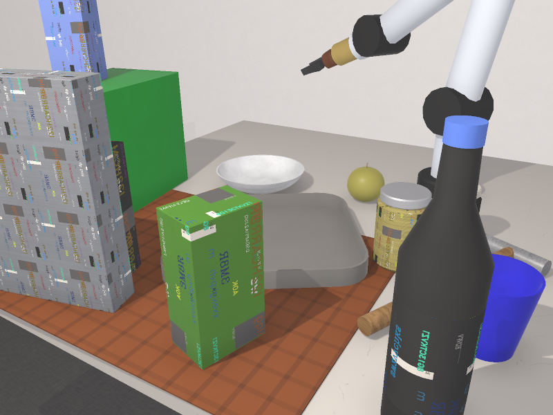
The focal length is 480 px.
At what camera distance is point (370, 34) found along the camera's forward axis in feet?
3.515

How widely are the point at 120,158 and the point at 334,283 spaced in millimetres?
347

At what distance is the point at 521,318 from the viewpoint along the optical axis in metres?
0.512

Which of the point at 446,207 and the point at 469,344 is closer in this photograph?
the point at 446,207

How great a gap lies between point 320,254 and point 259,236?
25.0 cm

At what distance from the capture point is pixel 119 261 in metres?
0.630

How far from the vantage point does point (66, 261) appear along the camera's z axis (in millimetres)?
619

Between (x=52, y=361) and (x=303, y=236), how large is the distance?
4.634 feet

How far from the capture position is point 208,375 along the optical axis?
1.732ft

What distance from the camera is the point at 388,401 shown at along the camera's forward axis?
0.450 metres

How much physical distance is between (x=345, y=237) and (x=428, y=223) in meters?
0.439

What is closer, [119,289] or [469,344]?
[469,344]

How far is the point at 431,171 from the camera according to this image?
99.3cm

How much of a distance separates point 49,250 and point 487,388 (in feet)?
1.799

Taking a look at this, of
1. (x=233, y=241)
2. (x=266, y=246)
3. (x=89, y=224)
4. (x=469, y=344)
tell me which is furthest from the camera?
(x=266, y=246)

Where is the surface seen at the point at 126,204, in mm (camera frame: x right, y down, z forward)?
(-215, -4, 683)

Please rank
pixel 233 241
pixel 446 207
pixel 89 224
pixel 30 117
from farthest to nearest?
pixel 89 224 > pixel 30 117 > pixel 233 241 > pixel 446 207

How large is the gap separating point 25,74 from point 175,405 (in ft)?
1.329

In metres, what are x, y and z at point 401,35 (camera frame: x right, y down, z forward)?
(0.274, -0.375, 1.045)

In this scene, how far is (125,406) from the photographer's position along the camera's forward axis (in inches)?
62.66

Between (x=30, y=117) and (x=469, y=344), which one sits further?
(x=30, y=117)

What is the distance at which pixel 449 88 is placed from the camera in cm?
89.5

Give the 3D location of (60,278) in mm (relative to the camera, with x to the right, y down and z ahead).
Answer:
(-286, 94, 635)
